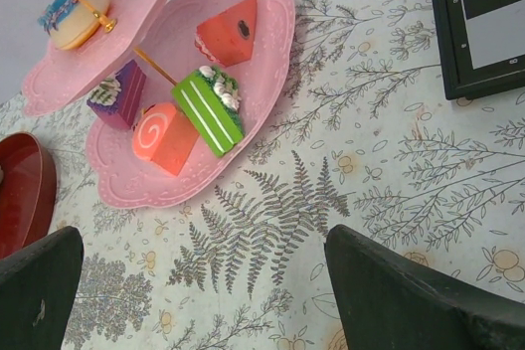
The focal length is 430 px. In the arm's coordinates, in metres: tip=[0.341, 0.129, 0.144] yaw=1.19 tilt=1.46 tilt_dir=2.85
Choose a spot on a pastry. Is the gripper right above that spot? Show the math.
Pastry: pixel (206, 95)
Going straight down, the gripper lands at: (363, 316)
Offset right in the picture ≈ -0.076 m
Offset up in the picture ≈ 0.180 m
Picture right, in the arm's axes = (cos(yaw), sin(yaw)) = (cos(1.19), sin(1.19)) = (0.372, 0.928)
Picture up, in the arm's axes = (-sin(yaw), cos(yaw)) = (-0.928, 0.372)
Move = offset right × picture right + offset up × picture up = -0.076 × (0.372, 0.928) + 0.180 × (-0.928, 0.372) = (-0.195, -0.004) m
Target = tip + move = (0.341, 0.129) + (-0.195, -0.004) = (0.146, 0.125) m
Distance to move = √((-0.195)² + (-0.004)²) = 0.195 m
Lined up (within 0.02 m)? 0.195 ≥ 0.02, so no
